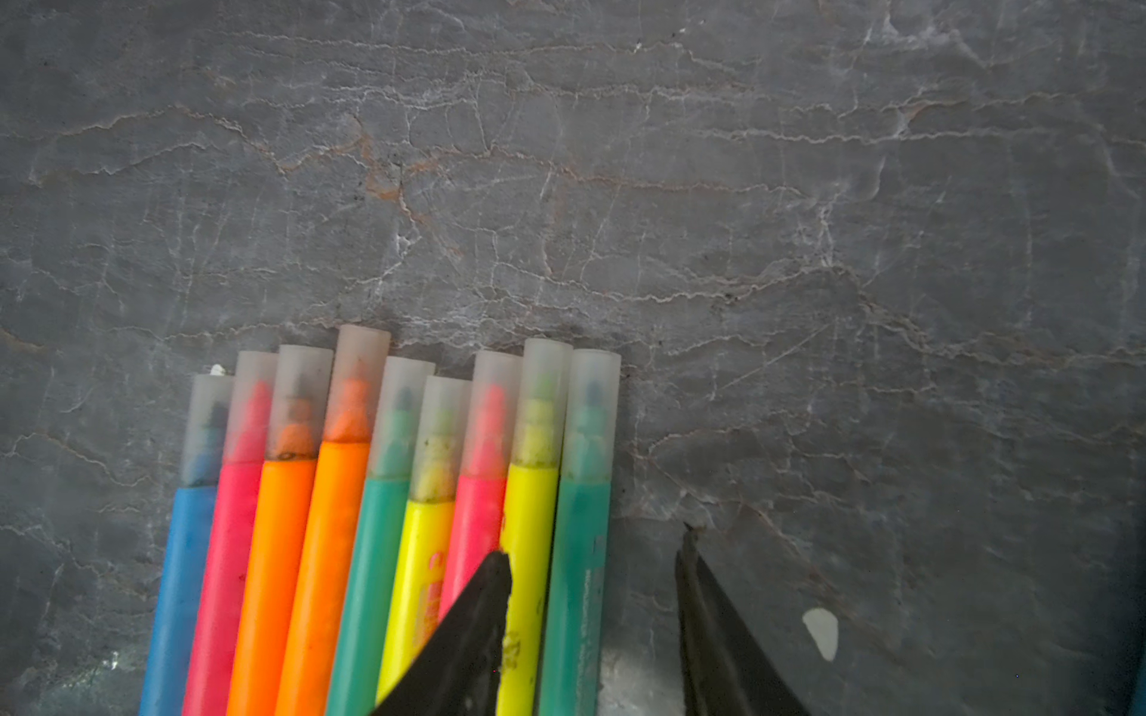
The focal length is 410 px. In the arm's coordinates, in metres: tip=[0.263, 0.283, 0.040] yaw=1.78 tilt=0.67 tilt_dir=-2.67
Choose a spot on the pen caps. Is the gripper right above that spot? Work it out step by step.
Pen caps: pixel (403, 403)
Where the gripper would land: (597, 549)
Error right in the image: about -0.062 m
Error up in the image: about 0.038 m
Image right, in the arm's axes = (cos(yaw), sin(yaw)) = (cos(1.78), sin(1.78)) = (-0.208, 0.978)
Image up, in the arm's axes = (-sin(yaw), cos(yaw)) = (-0.978, -0.208)
Move = error right * image right + error up * image up = -0.062 * (-0.208, 0.978) + 0.038 * (-0.978, -0.208) = (-0.024, -0.069) m
Target = tip + move = (0.263, 0.283) + (-0.024, -0.069) = (0.239, 0.214) m
Length of the move = sqrt((-0.024)^2 + (-0.069)^2) = 0.073 m
Lined up (within 0.02 m)? 0.073 >= 0.02, so no
